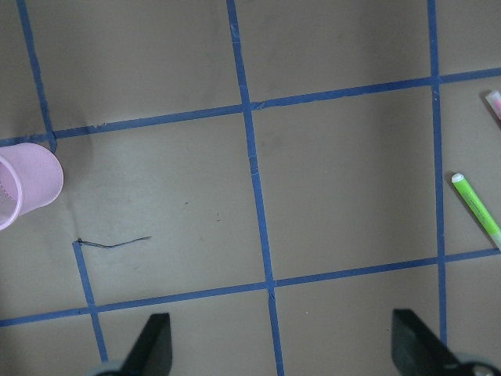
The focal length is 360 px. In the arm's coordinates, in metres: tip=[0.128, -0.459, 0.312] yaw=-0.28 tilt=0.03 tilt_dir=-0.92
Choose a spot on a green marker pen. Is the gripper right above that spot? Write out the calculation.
Green marker pen: at (459, 182)
Spot straight below the gripper: (255, 200)
Gap right in the picture: about 0.262 m
Gap up in the picture: about 0.020 m
Picture right, in the arm's axes = (cos(yaw), sin(yaw)) = (cos(-0.28), sin(-0.28)) = (0.961, -0.276)
Picture up, in the arm's axes = (-sin(yaw), cos(yaw)) = (0.276, 0.961)
Move = gap right * picture right + gap up * picture up = 0.262 * (0.961, -0.276) + 0.020 * (0.276, 0.961) = (0.257, -0.053) m
Goal = tip + move = (0.128, -0.459) + (0.257, -0.053) = (0.385, -0.512) m
Distance to move = sqrt(0.257^2 + (-0.053)^2) = 0.262 m
Lined up (within 0.02 m)? 0.262 >= 0.02, so no
